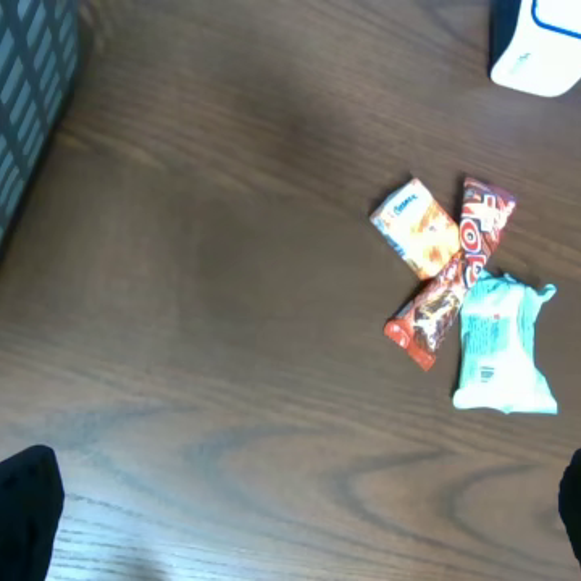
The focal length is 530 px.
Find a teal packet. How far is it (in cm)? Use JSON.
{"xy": [502, 384], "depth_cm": 45.7}
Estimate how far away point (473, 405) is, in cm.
45.6
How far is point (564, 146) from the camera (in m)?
0.539
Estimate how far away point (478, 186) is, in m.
0.494
